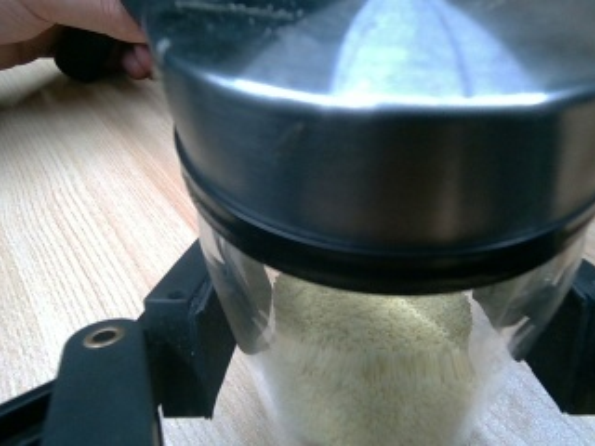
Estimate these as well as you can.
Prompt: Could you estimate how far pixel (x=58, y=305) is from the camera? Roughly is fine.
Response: 17 cm from the camera.

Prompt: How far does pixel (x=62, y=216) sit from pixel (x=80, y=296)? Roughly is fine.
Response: They're about 5 cm apart.

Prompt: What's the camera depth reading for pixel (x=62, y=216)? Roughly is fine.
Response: It's roughly 21 cm from the lens.

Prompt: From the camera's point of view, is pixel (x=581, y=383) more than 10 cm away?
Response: Nope.

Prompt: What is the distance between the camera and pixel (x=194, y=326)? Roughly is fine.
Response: Depth: 7 cm.

